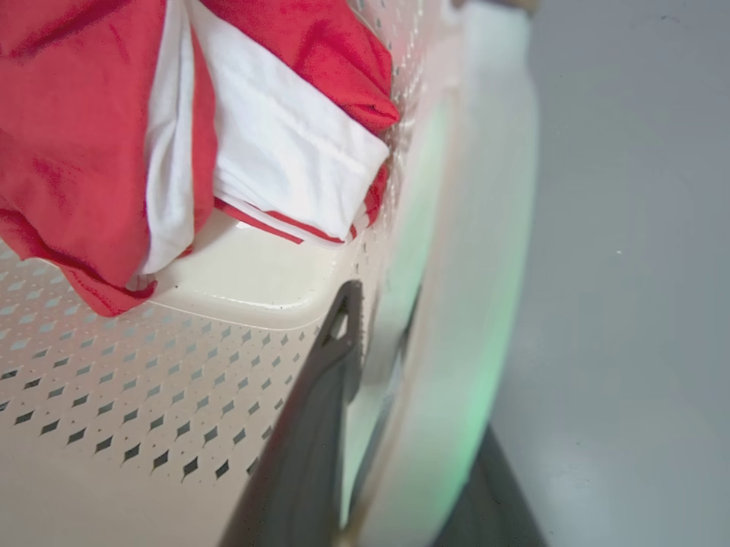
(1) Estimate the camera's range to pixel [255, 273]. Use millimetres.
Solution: 255mm
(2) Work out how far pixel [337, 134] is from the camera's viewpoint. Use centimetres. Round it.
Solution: 19cm
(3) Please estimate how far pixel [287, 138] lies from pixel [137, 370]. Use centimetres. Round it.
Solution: 16cm
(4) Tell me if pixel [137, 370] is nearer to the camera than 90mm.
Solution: no
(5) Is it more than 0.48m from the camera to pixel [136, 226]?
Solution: no
